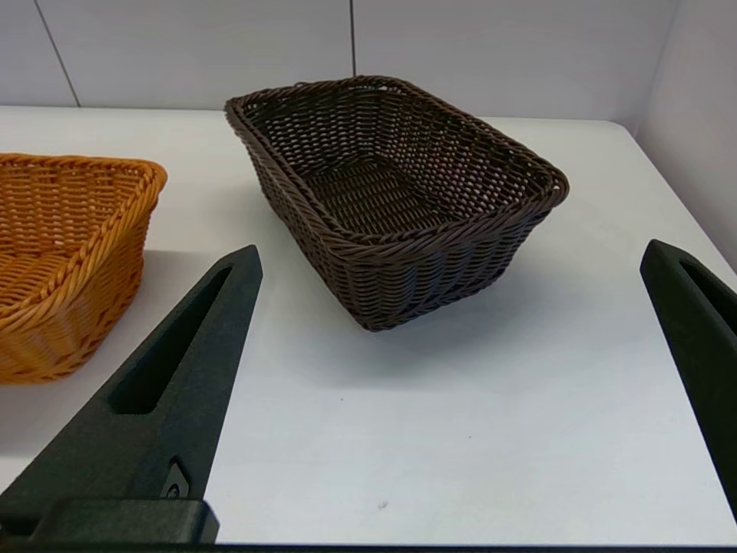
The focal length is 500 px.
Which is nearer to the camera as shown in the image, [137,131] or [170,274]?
[170,274]

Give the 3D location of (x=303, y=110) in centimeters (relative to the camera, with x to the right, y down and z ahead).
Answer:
(-6.5, -16.9, 51.1)

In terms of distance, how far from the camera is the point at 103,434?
75 millimetres

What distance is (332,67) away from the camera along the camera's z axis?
2.221 feet

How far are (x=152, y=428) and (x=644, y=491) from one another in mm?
274

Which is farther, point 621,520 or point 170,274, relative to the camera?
point 170,274

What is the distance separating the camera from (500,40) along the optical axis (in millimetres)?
631

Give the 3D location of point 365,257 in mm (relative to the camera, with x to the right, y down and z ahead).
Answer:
(-1, -11, 292)

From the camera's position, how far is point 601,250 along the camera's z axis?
1.411ft

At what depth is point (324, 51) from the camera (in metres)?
0.664

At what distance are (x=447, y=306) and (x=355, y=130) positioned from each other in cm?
25.9

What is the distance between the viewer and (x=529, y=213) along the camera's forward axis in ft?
1.067

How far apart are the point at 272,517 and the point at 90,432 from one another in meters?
0.211

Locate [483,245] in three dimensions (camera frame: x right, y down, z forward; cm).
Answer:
(7.9, -2.1, 33.5)

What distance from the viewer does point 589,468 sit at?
0.270 metres

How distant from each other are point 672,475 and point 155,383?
0.938 feet

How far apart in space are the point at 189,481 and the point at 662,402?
1.017 ft

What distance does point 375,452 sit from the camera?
0.936ft

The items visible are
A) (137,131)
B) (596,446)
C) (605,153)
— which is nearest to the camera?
(596,446)

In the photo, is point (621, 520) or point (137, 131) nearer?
point (621, 520)

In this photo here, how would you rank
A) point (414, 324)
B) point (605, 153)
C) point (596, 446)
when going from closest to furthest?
point (596, 446) < point (414, 324) < point (605, 153)

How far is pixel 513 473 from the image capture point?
0.270m

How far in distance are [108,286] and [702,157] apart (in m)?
0.591
